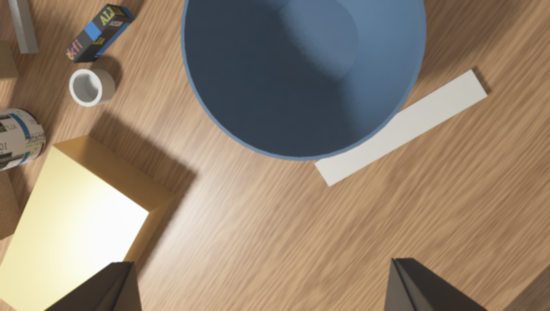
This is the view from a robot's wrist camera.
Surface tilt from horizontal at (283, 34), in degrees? 0°
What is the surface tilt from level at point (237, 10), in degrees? 55°
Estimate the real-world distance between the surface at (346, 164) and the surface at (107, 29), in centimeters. 22 cm
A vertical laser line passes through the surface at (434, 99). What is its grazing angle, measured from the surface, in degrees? 90°
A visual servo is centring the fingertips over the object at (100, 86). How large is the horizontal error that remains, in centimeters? 22 cm
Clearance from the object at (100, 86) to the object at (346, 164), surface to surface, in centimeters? 19 cm
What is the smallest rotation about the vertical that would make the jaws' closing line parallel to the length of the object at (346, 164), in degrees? 34°
